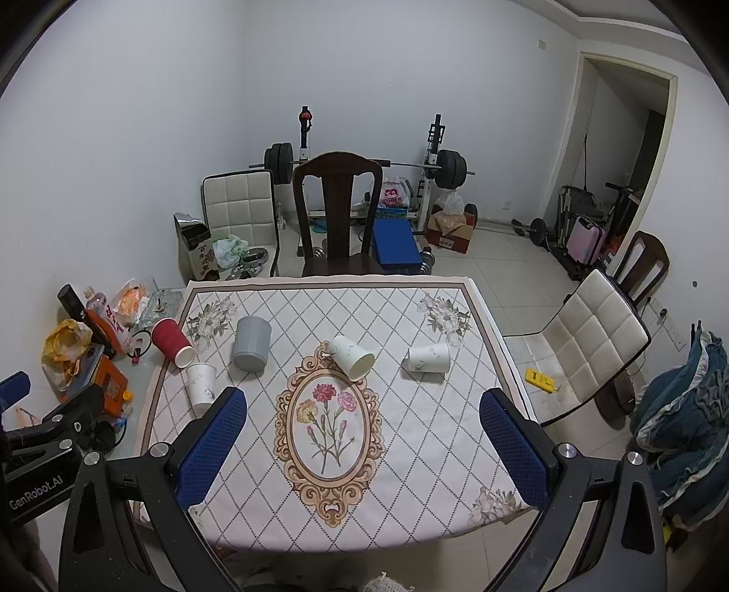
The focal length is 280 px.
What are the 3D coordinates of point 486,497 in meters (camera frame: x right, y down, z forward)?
(0.245, 0.371, 0.420)

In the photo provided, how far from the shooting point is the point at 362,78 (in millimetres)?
1610

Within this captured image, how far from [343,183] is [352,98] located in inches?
45.03

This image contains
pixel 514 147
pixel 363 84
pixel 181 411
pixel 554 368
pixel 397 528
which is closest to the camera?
pixel 397 528

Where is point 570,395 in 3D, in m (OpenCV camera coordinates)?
(0.865, 0.359, 0.886)

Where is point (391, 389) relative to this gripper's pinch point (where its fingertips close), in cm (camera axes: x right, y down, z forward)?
(6.4, 13.9, 46.5)

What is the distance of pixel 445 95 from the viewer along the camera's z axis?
1737 millimetres

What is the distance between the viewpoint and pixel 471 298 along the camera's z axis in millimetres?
816

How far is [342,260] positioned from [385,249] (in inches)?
18.77

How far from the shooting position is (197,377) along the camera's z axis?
505 millimetres

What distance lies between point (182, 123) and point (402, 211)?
1.719m

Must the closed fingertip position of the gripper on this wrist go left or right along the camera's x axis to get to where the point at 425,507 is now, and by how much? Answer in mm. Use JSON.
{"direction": "right", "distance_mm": 117}

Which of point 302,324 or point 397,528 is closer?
point 397,528

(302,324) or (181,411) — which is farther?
(302,324)

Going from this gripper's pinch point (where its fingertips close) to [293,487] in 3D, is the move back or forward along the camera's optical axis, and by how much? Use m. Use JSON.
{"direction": "forward", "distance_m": 0.303}

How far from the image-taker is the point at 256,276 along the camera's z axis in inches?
50.86

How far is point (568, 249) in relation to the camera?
2.318 m

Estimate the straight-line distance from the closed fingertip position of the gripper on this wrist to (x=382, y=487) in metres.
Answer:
0.431

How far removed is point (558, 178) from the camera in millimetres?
2231

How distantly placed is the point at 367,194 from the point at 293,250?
77.2 cm

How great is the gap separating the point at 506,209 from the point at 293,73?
2.460 metres

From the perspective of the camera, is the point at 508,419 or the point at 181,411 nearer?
the point at 508,419

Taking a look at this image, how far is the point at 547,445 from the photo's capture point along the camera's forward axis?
0.225 ft

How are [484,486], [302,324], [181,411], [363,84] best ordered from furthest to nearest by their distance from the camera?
[363,84]
[302,324]
[181,411]
[484,486]

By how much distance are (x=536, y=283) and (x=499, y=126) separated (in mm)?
1479

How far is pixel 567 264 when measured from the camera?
7.529 feet

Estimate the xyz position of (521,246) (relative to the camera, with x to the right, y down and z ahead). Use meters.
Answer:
(1.682, -0.664, 2.558)
